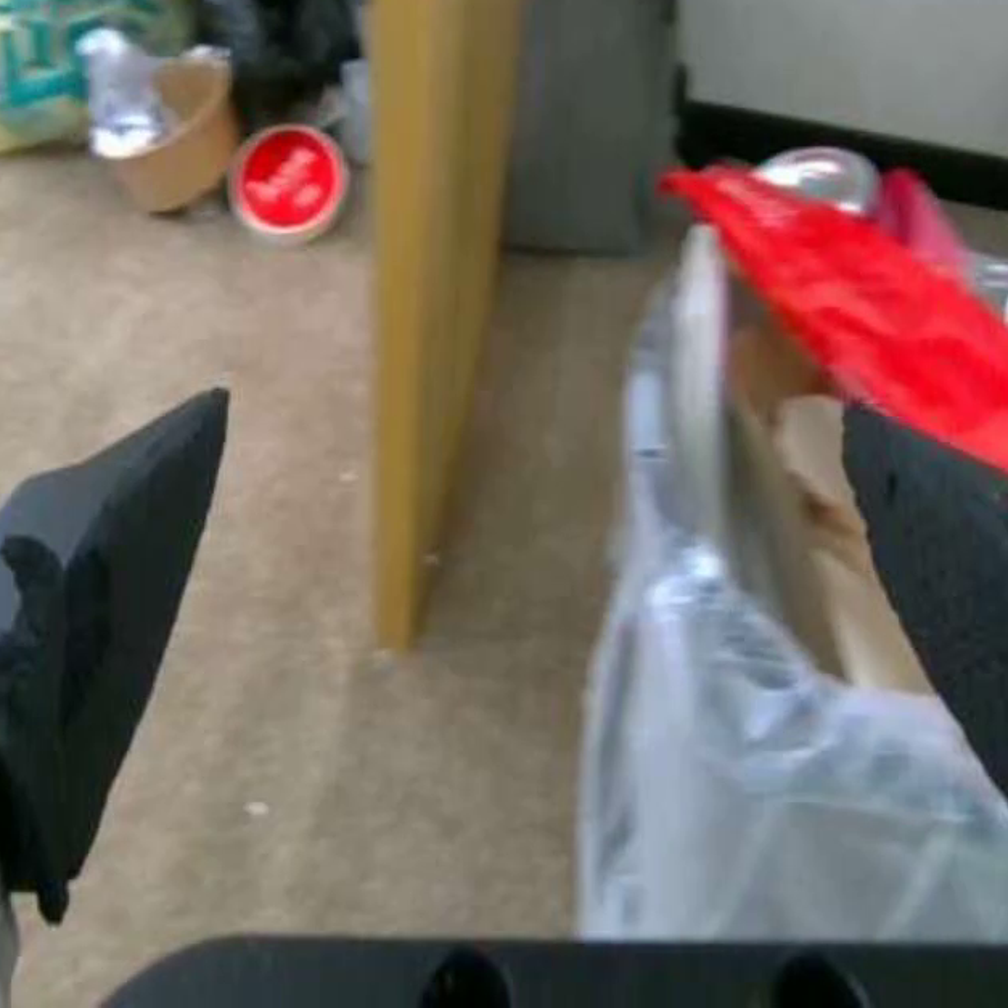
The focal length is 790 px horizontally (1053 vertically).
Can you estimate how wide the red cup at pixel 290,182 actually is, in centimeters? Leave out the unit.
13.3
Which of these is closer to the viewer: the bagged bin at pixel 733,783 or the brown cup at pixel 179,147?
bagged bin
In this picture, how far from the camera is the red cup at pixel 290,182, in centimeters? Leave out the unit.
91.8
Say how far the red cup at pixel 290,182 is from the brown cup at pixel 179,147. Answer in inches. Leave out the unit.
4.9
